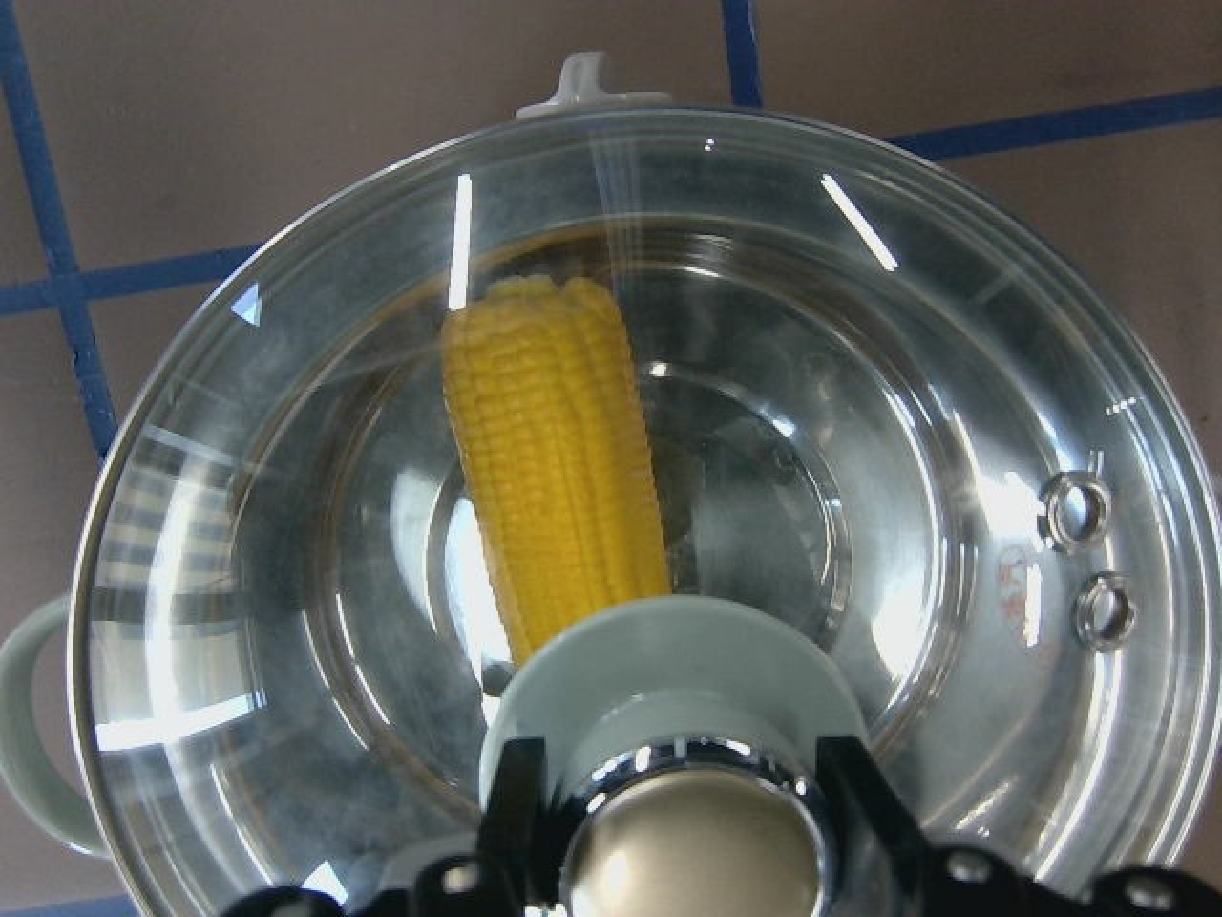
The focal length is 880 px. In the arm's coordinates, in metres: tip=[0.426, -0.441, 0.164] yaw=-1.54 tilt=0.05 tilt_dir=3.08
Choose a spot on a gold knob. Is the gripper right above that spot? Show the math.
Gold knob: at (699, 851)
Where the gripper would land: (682, 784)
Offset right in the image ~ 0.000 m
Offset up in the image ~ 0.005 m, after correcting for the viewing angle (in raw pixels, the point is below the landing spot)
Image right, in the arm's axes = (cos(yaw), sin(yaw)) = (cos(-1.54), sin(-1.54)) = (0.031, -1.000)
Image up, in the arm's axes = (-sin(yaw), cos(yaw)) = (1.000, 0.031)
Move = offset right * image right + offset up * image up = 0.000 * (0.031, -1.000) + 0.005 * (1.000, 0.031) = (0.005, 0.000) m
New position = tip + move = (0.426, -0.441) + (0.005, 0.000) = (0.431, -0.441) m
Distance to move = sqrt(0.005**2 + 0.000**2) = 0.005 m
Lined up (within 0.02 m)? 0.005 < 0.02, so yes
